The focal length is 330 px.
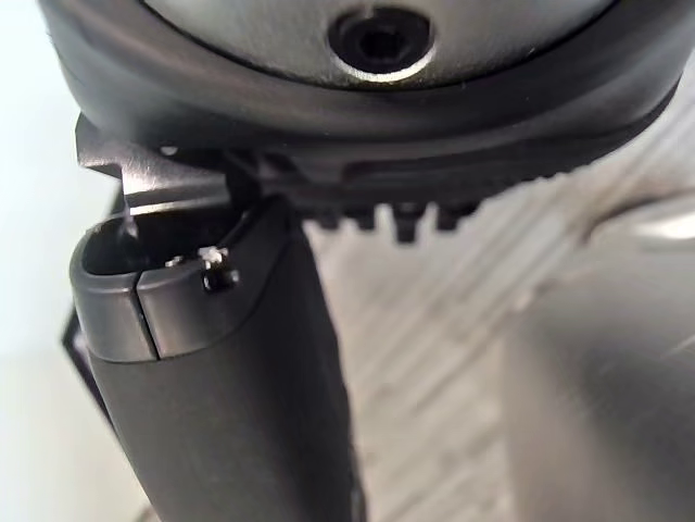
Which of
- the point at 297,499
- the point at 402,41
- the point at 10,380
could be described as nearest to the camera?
the point at 402,41

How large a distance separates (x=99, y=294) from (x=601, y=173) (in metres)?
0.647

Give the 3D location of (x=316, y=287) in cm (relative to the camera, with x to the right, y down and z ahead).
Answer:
(-0.9, 0.5, 7.7)

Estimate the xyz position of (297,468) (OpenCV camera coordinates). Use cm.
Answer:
(-1.2, 4.2, 6.8)

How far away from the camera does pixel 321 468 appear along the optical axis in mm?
72

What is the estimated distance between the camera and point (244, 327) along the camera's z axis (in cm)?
5.6

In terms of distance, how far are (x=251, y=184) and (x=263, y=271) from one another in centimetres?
1.8

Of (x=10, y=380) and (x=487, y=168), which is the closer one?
(x=487, y=168)

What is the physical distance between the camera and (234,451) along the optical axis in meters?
0.062

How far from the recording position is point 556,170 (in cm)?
6.7

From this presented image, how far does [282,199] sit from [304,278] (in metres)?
0.018

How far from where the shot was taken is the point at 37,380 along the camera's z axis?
1046 mm

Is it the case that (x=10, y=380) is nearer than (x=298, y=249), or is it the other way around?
(x=298, y=249)

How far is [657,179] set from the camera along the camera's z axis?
0.487m

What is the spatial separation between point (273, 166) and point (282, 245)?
0.051 ft

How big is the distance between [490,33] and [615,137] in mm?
34

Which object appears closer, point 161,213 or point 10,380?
point 161,213

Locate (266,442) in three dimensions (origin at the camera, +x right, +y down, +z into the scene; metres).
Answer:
(-0.017, 0.034, 0.062)

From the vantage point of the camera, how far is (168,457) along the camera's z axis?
64mm

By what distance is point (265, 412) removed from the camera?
0.061m

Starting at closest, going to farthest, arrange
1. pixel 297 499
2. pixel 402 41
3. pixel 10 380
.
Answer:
pixel 402 41
pixel 297 499
pixel 10 380

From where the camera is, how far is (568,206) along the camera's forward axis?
21.18 inches

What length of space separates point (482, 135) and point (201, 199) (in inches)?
1.97
